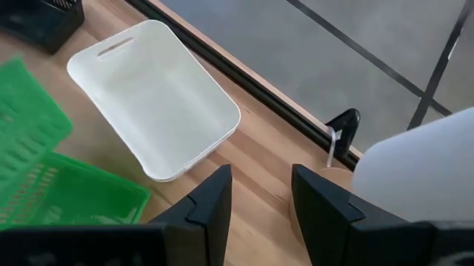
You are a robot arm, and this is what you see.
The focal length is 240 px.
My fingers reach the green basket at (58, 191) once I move 10.5 inches left, 5.4 inches down and 7.3 inches forward.
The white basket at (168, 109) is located 12.6 inches from the end effector's fingertips.
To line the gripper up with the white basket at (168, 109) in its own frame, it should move 5.1 inches left and 1.8 inches down.
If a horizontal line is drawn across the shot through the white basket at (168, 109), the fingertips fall below it.
